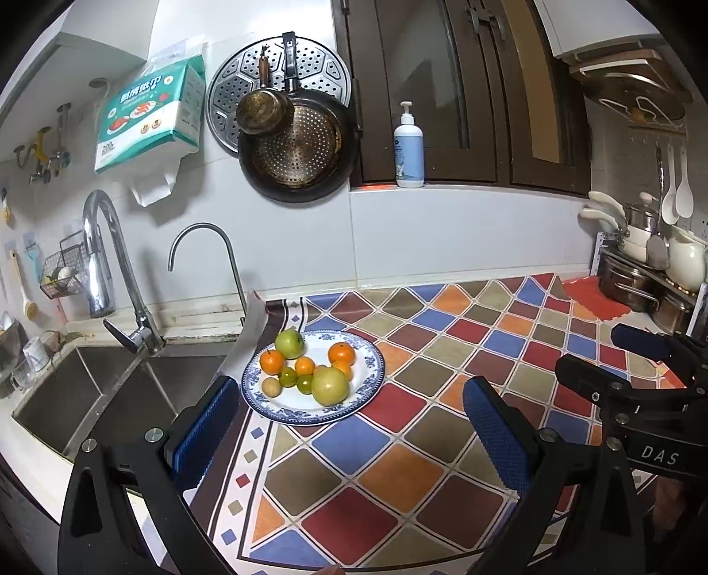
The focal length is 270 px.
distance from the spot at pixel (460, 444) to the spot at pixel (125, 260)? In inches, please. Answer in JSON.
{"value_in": 26.6}
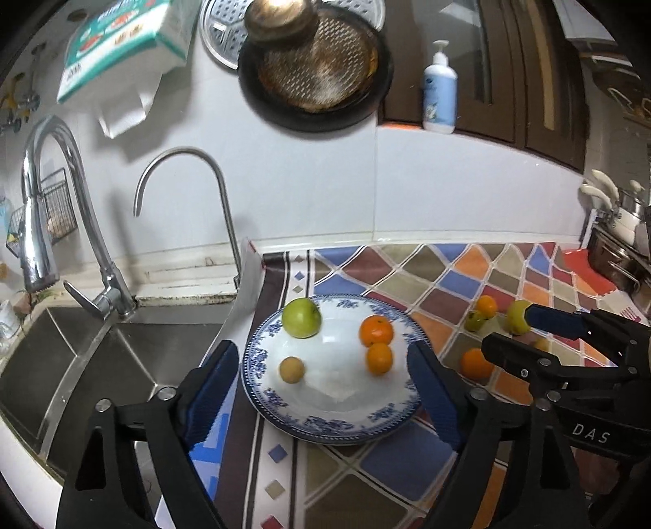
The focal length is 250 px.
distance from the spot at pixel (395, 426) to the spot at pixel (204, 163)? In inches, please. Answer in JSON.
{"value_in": 17.5}
